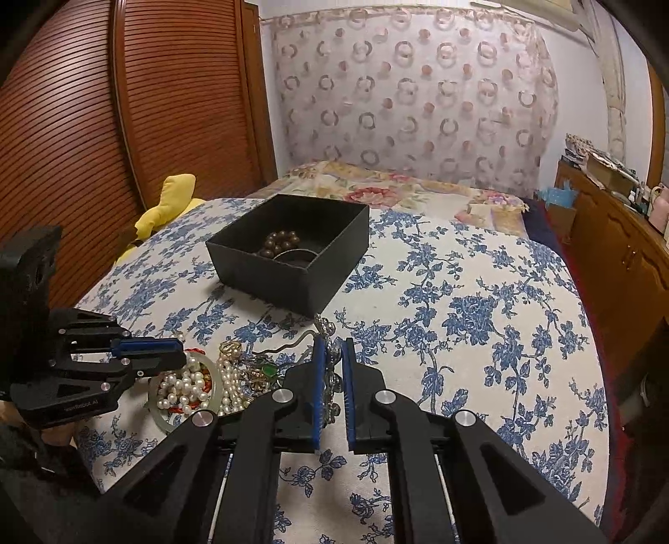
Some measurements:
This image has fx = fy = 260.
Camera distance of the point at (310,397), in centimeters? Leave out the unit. 8
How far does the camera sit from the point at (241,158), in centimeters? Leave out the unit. 118
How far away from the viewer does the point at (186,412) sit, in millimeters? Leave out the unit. 154
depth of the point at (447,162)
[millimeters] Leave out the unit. 1744
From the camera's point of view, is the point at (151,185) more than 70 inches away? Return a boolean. false
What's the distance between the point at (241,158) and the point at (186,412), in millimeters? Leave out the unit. 1318
